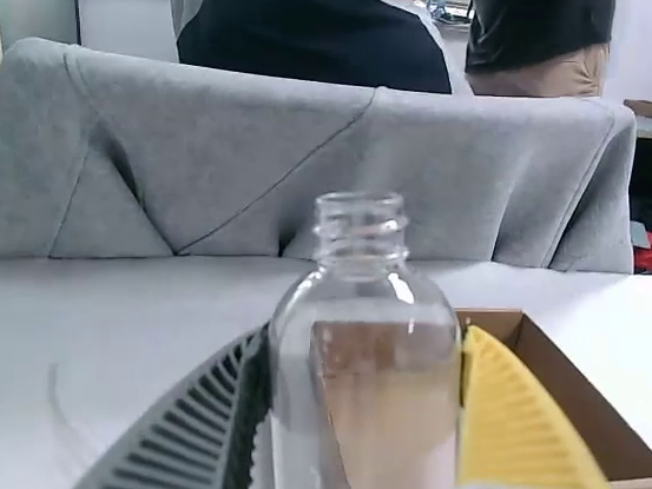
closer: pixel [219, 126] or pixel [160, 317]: pixel [219, 126]
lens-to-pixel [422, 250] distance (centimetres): 51.2
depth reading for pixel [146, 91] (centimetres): 35.3
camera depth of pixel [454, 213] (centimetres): 47.5
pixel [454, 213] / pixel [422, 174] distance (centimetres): 6.3
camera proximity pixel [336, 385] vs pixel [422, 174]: pixel [336, 385]
